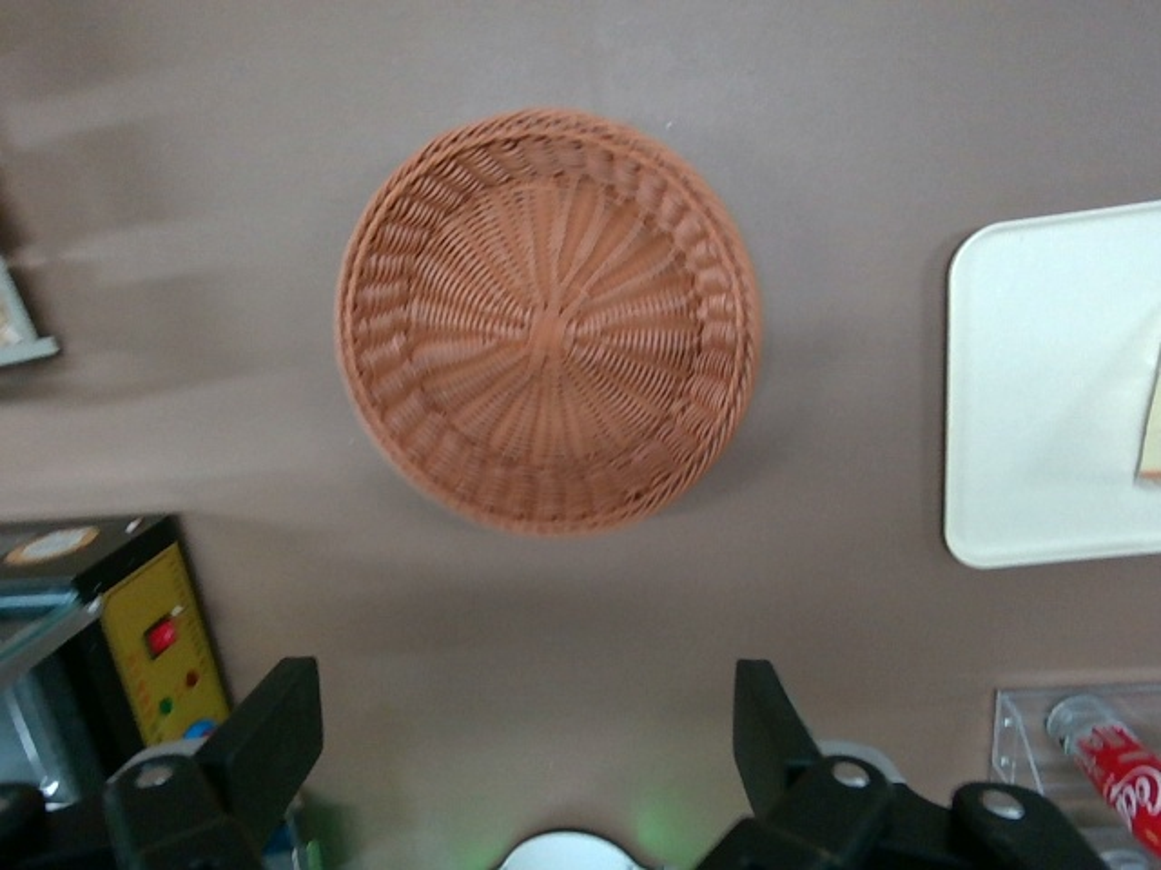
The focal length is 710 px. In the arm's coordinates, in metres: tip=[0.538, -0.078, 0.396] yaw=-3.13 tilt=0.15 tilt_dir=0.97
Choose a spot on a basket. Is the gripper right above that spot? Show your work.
Basket: at (550, 330)
Spot straight below the gripper: (609, 369)
Gap right in the picture ≈ -0.045 m
Gap up in the picture ≈ 0.030 m
Picture right, in the arm's axes = (cos(yaw), sin(yaw)) = (cos(-3.13), sin(-3.13)) = (-1.000, -0.012)
Picture up, in the arm's axes = (-sin(yaw), cos(yaw)) = (0.012, -1.000)
Move = gap right × picture right + gap up × picture up = -0.045 × (-1.000, -0.012) + 0.030 × (0.012, -1.000) = (0.045, -0.029) m
New position = tip + move = (0.538, -0.078) + (0.045, -0.029) = (0.583, -0.107) m
Distance to move = √(0.045² + (-0.029)²) = 0.054 m
Lined up (within 0.02 m)? 0.054 ≥ 0.02, so no
